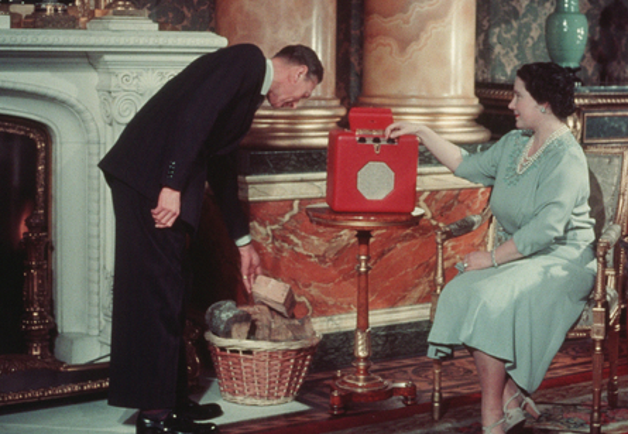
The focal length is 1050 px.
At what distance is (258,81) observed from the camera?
3.42m

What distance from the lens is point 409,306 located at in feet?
15.3

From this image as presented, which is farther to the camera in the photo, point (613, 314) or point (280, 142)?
point (280, 142)

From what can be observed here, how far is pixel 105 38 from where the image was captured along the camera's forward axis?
3859 millimetres

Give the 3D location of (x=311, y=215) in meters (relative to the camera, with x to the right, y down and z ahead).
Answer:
(-0.01, -0.01, 3.70)

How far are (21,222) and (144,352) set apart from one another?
3.38ft

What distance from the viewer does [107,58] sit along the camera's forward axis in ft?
12.9

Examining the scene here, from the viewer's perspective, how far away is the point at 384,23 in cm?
471

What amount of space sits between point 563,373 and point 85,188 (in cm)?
207

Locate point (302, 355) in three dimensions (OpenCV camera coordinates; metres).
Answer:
(-0.04, 0.50, 3.88)

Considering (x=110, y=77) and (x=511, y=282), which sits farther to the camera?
(x=110, y=77)

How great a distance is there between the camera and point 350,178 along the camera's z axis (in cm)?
364

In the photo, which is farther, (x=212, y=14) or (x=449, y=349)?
(x=212, y=14)

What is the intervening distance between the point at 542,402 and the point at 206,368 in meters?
1.36

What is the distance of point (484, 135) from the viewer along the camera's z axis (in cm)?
489

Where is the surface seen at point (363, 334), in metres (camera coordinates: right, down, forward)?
(0.18, 0.43, 3.88)

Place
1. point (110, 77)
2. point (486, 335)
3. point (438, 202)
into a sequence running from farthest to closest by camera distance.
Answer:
point (438, 202)
point (110, 77)
point (486, 335)

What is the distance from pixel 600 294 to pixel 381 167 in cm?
85

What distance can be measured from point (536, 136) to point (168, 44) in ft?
4.65

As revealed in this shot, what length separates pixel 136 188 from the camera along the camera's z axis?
3.40 meters

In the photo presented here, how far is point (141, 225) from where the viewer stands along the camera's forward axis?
3438 millimetres

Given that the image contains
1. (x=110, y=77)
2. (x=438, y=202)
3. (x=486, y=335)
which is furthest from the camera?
(x=438, y=202)

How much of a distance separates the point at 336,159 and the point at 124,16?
1.04 meters
